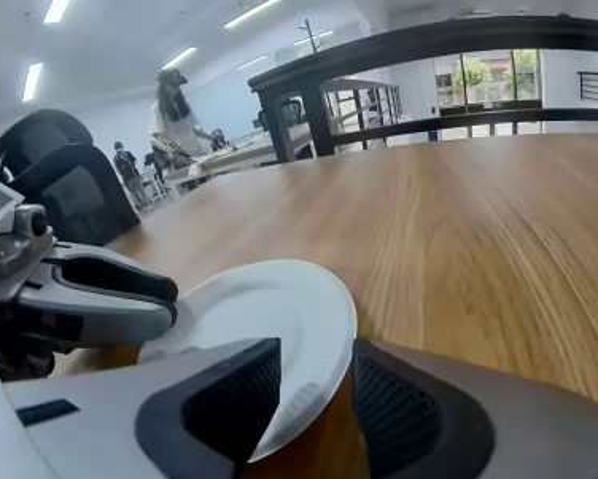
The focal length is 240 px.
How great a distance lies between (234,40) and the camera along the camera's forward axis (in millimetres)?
4418

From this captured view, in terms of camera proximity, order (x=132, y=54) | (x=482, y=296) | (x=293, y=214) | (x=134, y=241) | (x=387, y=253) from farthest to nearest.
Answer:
(x=132, y=54), (x=134, y=241), (x=293, y=214), (x=387, y=253), (x=482, y=296)

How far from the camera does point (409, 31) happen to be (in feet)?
1.37

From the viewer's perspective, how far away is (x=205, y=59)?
16.077 feet

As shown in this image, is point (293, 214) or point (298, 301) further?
point (293, 214)

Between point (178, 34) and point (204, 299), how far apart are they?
6.78m

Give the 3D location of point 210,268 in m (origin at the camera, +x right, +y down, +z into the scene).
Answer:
(-0.098, 0.032, 0.261)

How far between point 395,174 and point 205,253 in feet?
0.97

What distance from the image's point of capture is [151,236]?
434 millimetres

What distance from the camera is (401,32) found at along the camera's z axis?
0.43 m

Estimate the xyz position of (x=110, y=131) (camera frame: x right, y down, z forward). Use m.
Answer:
(-4.697, -2.577, 4.797)

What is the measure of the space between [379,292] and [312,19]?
5.76 meters

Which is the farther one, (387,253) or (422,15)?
(422,15)

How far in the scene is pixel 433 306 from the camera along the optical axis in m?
0.14

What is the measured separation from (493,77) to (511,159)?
7.96 m

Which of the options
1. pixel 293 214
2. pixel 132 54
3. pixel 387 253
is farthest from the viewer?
pixel 132 54

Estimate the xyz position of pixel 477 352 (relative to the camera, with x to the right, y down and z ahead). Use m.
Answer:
(0.092, 0.061, 0.102)

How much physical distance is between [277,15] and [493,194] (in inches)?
231.16

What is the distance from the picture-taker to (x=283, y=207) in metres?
0.35

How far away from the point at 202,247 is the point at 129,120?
283.31 inches

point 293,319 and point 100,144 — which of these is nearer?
point 293,319

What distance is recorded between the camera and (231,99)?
17.568 ft

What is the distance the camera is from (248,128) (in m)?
5.53
